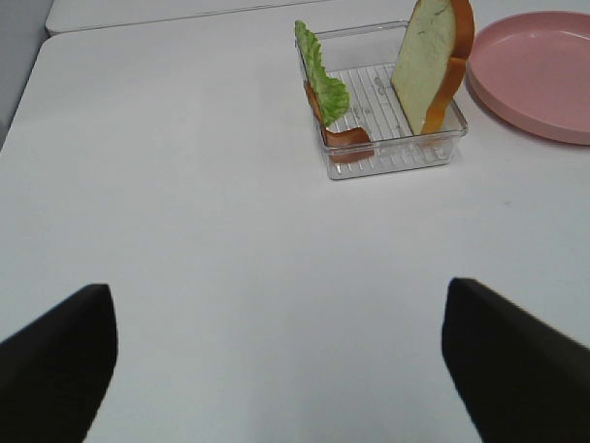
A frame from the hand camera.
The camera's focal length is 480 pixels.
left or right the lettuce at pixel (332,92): right
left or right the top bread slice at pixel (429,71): right
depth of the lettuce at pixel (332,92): 0.47 m
